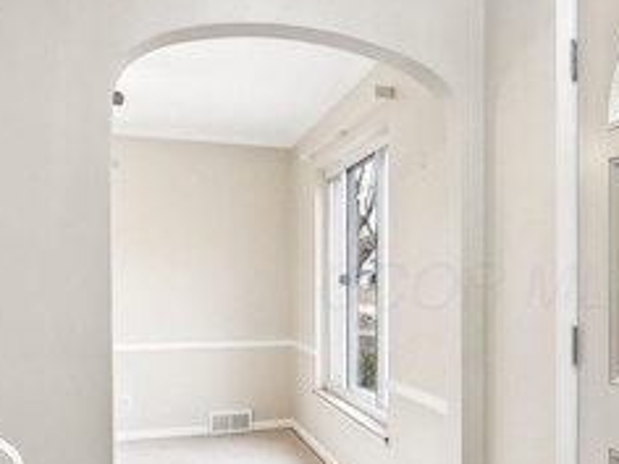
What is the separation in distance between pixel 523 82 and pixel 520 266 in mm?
594

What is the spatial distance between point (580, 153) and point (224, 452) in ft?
14.0

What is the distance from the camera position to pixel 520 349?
2.25 m

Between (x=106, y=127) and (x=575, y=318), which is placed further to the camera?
(x=106, y=127)

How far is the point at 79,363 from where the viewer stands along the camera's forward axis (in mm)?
2329

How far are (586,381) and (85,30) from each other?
5.84ft

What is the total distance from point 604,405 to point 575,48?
1011mm

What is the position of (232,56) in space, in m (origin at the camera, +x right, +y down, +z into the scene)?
(-0.36, -0.93, 4.21)

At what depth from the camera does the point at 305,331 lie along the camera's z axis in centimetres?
609

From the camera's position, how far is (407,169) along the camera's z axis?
3547 millimetres

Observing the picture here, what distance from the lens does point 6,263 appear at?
2.31 meters

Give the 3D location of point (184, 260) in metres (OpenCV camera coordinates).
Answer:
(-0.94, 0.26, 6.41)

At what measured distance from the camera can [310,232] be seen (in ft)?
19.5

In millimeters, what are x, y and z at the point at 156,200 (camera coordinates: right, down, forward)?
(-1145, -229, 6396)

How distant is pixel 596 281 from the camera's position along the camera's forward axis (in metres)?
1.85

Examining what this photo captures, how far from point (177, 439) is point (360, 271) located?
2246 mm

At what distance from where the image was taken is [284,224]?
6.61 meters

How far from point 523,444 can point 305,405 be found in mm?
3815

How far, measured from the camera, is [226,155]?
21.5 feet
